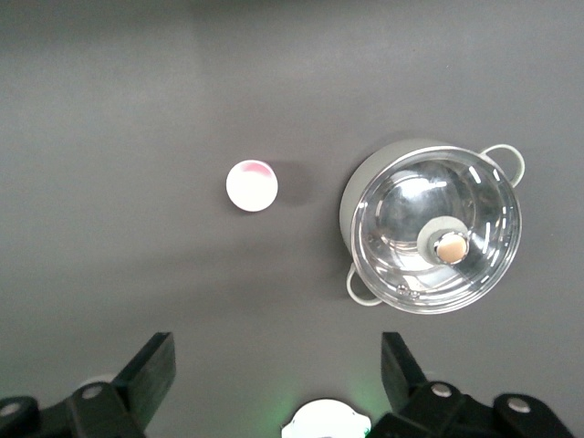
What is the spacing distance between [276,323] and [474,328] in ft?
1.272

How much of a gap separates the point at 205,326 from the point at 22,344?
1.204 ft

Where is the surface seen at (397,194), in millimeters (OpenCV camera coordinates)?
(171, -43, 589)

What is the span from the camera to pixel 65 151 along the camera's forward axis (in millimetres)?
595

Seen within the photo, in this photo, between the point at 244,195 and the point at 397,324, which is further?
the point at 397,324

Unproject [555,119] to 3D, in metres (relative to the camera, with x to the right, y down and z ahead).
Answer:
(0.437, -0.168, 0.586)

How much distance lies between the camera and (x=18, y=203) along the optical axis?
617 mm

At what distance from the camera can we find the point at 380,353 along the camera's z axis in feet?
2.297

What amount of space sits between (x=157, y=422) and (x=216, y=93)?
67.8 cm

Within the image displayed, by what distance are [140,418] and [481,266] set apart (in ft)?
1.748

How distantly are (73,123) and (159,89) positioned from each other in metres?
0.157

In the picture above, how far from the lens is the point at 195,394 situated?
2.372 ft

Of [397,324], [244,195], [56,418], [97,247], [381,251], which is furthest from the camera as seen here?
[397,324]

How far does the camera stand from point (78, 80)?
56.6 cm

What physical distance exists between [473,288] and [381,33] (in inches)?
16.50

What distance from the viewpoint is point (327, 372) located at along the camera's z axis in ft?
2.332

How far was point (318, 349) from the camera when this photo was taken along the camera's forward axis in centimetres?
69.6

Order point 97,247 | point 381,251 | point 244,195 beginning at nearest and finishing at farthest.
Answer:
1. point 244,195
2. point 381,251
3. point 97,247

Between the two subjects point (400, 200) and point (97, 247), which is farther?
point (97, 247)

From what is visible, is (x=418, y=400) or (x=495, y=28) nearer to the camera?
(x=418, y=400)

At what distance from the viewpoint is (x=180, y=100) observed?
57.6cm

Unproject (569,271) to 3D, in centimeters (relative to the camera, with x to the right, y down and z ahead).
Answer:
(51.6, 9.6, 65.6)

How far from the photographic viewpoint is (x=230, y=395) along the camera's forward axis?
0.724 metres
